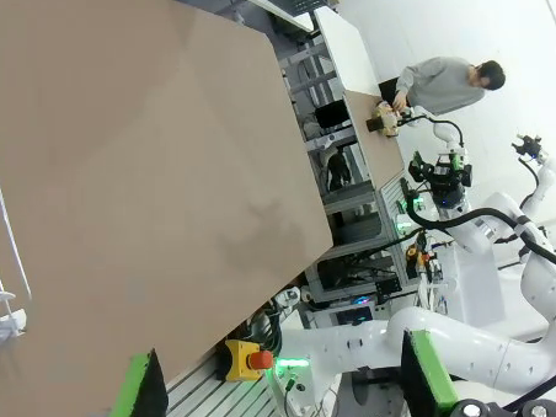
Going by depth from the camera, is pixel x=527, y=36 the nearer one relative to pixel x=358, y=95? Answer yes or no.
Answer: No.
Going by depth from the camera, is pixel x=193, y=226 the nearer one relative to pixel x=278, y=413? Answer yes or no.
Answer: Yes.
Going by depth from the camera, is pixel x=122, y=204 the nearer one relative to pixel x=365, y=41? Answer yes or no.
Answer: Yes.
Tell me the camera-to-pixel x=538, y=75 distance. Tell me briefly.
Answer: The z-distance from the camera to pixel x=538, y=75 is 3.63 metres.
